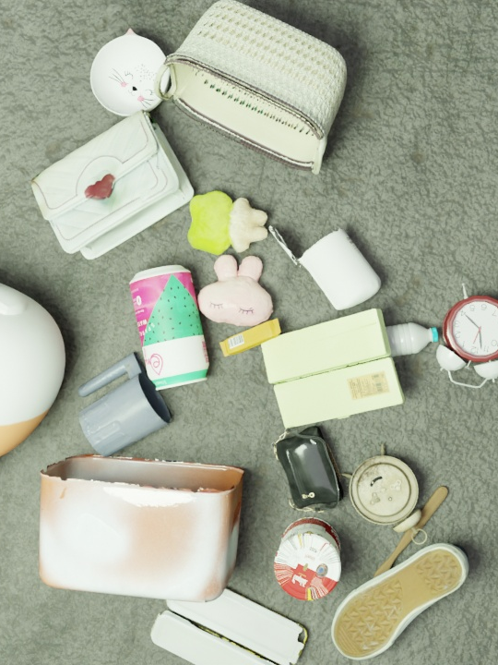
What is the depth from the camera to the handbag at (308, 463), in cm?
119.4
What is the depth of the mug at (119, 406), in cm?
121.7
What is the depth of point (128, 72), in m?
1.20
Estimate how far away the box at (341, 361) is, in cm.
117.2
